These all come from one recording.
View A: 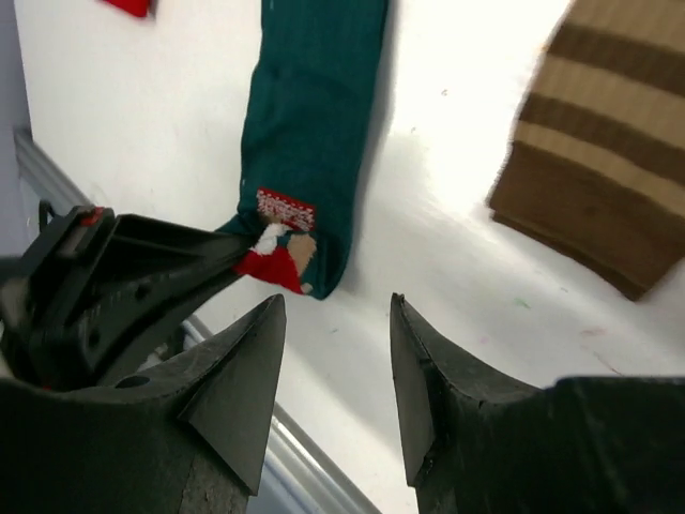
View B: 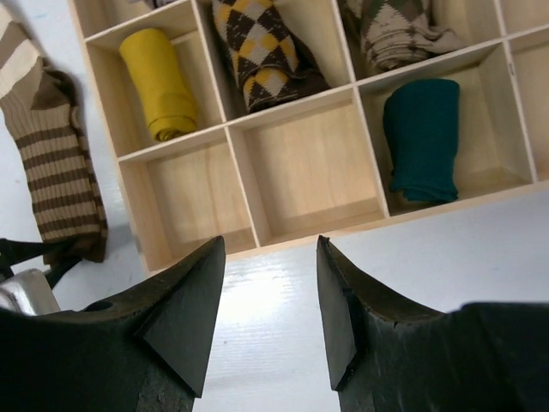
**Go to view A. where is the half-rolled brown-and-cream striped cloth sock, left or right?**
right

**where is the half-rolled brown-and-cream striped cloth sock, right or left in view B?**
left

